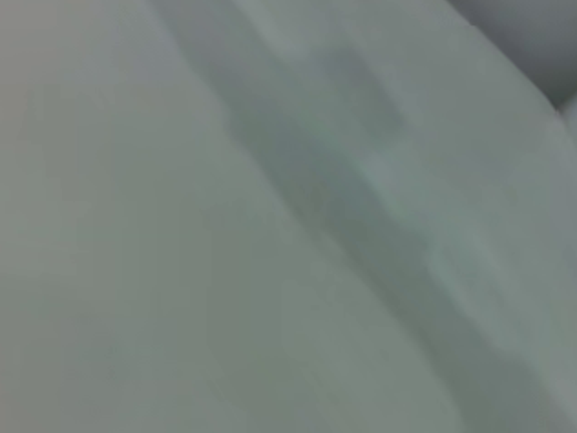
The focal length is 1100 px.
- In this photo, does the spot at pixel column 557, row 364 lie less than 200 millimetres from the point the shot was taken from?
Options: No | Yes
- No
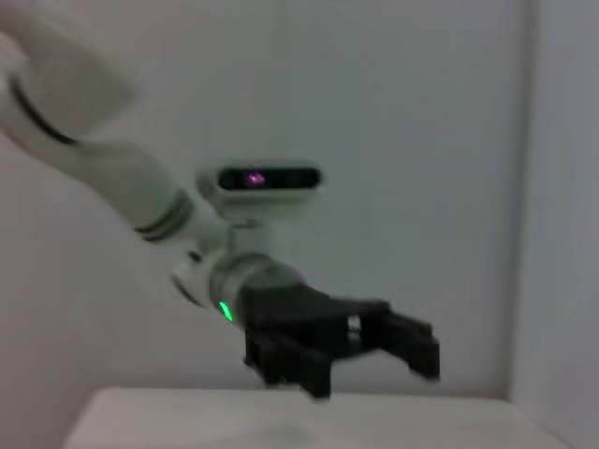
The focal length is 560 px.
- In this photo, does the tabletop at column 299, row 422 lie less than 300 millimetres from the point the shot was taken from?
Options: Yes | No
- No
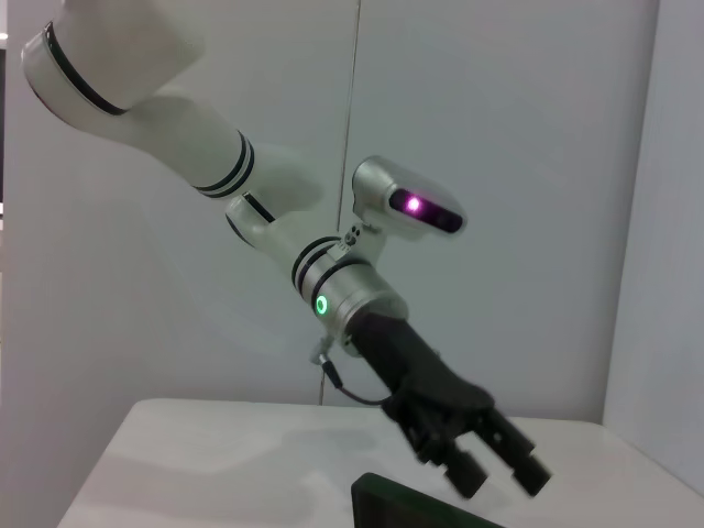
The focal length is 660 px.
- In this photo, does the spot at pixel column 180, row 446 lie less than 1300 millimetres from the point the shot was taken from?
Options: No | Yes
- Yes
